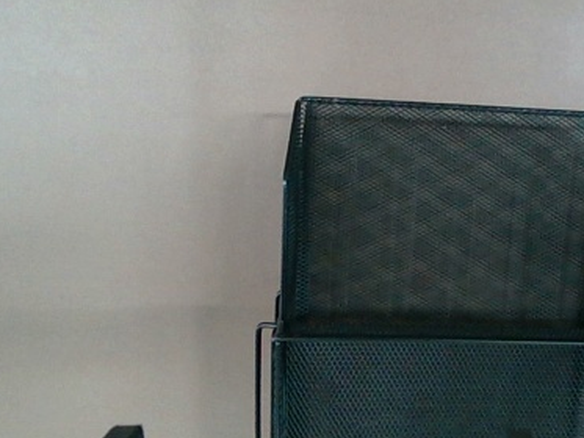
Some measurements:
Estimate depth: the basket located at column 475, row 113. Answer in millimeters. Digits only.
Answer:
459
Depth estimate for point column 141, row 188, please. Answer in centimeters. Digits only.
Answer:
49.3
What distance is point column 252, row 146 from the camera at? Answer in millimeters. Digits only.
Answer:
481
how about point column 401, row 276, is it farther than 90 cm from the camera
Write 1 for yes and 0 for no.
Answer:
0
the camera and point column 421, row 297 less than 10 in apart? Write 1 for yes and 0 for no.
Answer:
0
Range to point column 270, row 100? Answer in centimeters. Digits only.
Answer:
47.4
